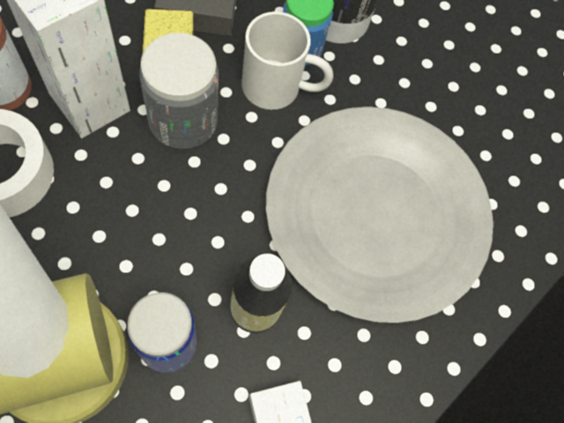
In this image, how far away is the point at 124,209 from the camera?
695 millimetres

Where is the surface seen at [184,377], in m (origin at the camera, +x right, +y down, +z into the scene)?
(-0.102, 0.174, 0.636)

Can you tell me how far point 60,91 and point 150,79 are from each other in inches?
3.93

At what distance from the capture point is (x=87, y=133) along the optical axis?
0.720 m

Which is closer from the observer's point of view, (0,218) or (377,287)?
(0,218)

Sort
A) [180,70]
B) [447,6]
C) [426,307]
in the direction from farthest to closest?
[447,6] > [426,307] > [180,70]

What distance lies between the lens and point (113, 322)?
2.014ft

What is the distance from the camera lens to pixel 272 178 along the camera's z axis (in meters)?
0.704

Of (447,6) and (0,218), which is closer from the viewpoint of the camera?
(0,218)

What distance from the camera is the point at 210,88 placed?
0.645m

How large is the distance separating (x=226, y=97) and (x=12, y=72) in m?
0.248

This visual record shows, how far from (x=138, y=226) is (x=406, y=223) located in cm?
31.4

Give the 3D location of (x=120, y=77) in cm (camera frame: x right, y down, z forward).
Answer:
(-18.0, -14.8, 67.2)

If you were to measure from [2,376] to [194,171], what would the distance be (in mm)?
325

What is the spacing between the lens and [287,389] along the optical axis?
61.4cm

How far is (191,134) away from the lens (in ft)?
2.283

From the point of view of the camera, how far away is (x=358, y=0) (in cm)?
73.6
